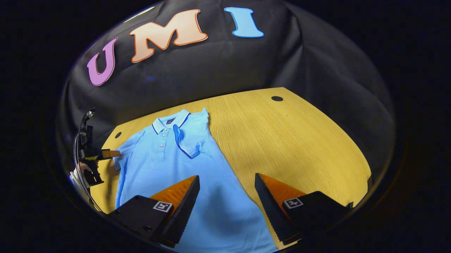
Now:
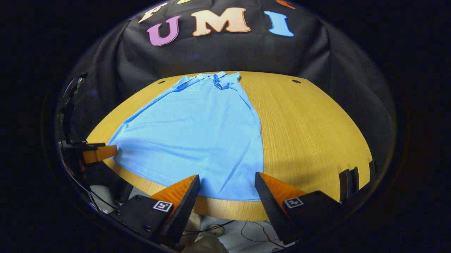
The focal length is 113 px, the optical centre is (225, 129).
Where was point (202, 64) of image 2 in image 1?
[154, 100]
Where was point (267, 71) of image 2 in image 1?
[238, 90]
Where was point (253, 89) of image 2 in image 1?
[239, 145]
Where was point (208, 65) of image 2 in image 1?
[164, 100]
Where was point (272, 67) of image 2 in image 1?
[243, 83]
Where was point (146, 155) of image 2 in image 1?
out of view
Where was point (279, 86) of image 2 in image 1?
[268, 123]
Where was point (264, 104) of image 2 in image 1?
hidden
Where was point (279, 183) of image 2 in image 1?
on the gripper
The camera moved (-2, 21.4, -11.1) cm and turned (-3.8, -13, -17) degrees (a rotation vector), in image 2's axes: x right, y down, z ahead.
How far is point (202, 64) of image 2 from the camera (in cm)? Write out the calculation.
Match in image 1: (154, 100)
Lens distortion: too large to triangulate
Depth ≈ 62.6 cm
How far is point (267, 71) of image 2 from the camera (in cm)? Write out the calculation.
Match in image 1: (238, 90)
Lens distortion: too large to triangulate
Depth ≈ 62.1 cm
